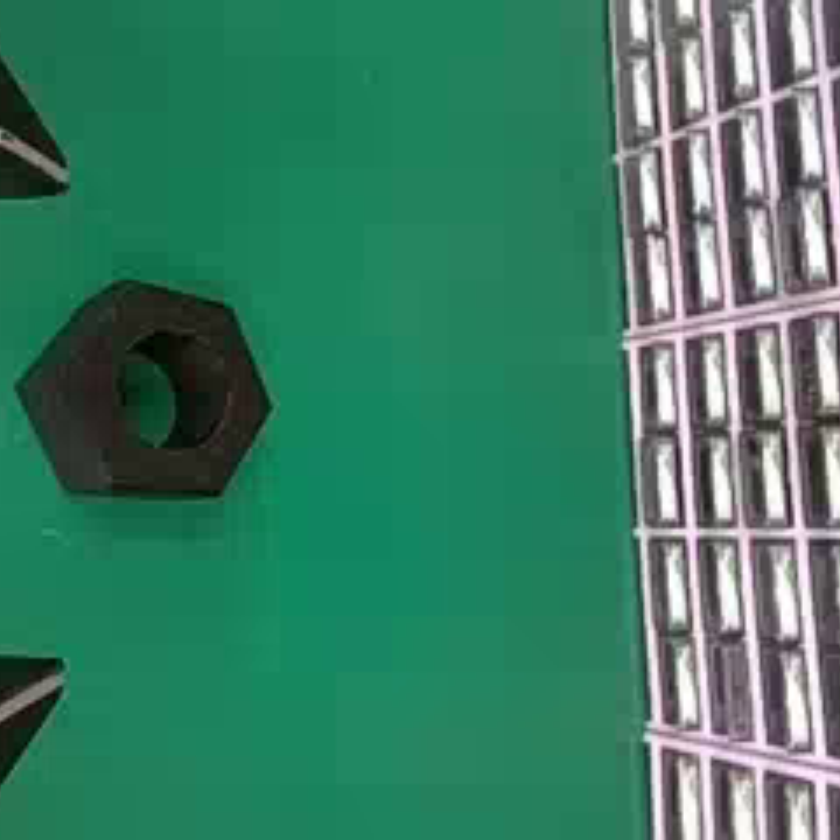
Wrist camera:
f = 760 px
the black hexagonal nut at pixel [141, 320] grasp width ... 9 centimetres
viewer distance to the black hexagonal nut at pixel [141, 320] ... 31 centimetres
